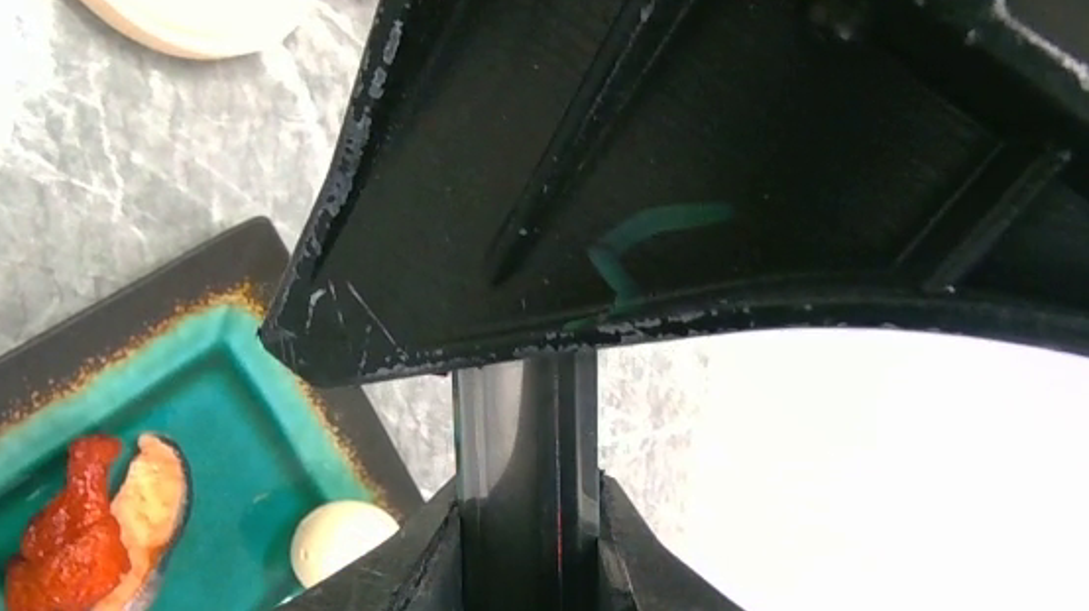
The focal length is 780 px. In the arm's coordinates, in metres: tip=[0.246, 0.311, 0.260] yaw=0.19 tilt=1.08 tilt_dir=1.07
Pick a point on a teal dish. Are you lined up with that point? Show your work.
Teal dish: pixel (173, 364)
Spot straight below the gripper: (94, 392)
Offset right in the image ≈ 0.033 m
Offset up in the image ≈ 0.009 m
Image right, in the arm's axes = (cos(yaw), sin(yaw)) = (cos(0.19), sin(0.19)) = (0.982, 0.189)
Image up, in the arm's axes = (-sin(yaw), cos(yaw)) = (-0.189, 0.982)
Move = offset right × image right + offset up × image up = 0.033 × (0.982, 0.189) + 0.009 × (-0.189, 0.982) = (0.031, 0.015) m
Target = tip + move = (0.246, 0.311) + (0.031, 0.015) = (0.277, 0.326) m
Distance to move = √(0.031² + 0.015²) = 0.034 m
Lined up (within 0.02 m)? 0.034 ≥ 0.02, so no
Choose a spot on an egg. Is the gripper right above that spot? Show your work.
Egg: pixel (339, 531)
Spot straight below the gripper: (94, 392)
Offset right in the image ≈ 0.090 m
Offset up in the image ≈ -0.071 m
Image right, in the arm's axes = (cos(yaw), sin(yaw)) = (cos(0.19), sin(0.19)) = (0.982, 0.189)
Image up, in the arm's axes = (-sin(yaw), cos(yaw)) = (-0.189, 0.982)
Move = offset right × image right + offset up × image up = 0.090 × (0.982, 0.189) + (-0.071) × (-0.189, 0.982) = (0.102, -0.053) m
Target = tip + move = (0.246, 0.311) + (0.102, -0.053) = (0.348, 0.258) m
Distance to move = √(0.102² + (-0.053)²) = 0.115 m
Lined up (within 0.02 m)? 0.115 ≥ 0.02, so no
